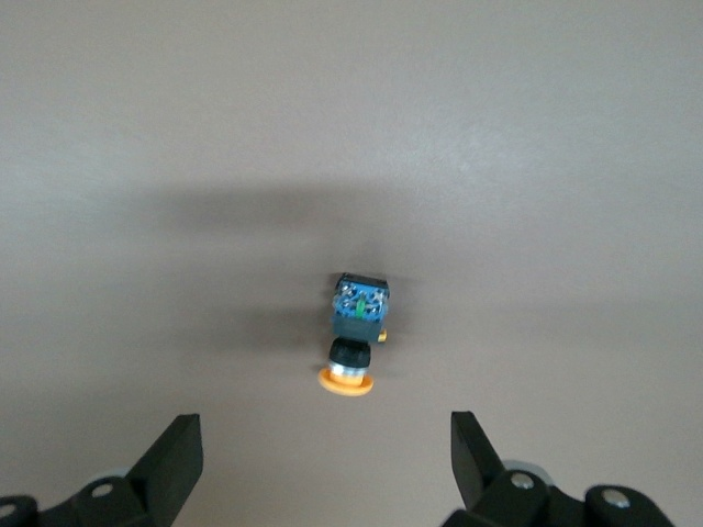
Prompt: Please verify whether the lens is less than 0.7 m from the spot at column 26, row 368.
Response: yep

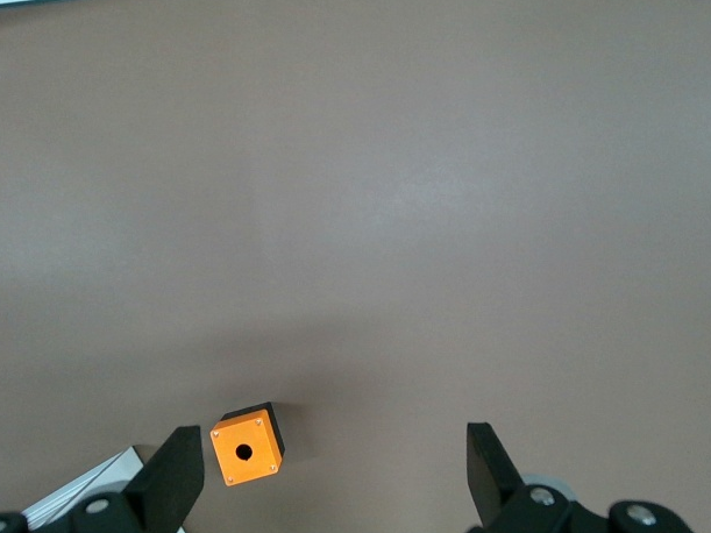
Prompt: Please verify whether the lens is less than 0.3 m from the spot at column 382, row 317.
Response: nope

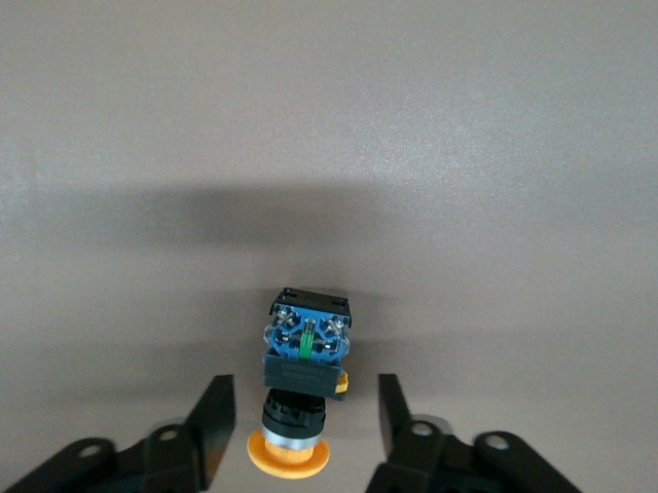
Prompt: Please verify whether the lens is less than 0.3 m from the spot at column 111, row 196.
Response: yep

